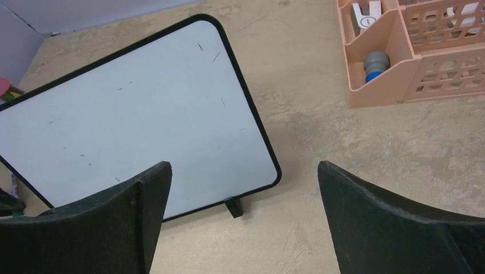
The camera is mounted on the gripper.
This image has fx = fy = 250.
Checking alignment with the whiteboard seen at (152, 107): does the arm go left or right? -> left
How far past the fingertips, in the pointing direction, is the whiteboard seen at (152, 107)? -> roughly 10.9 centimetres
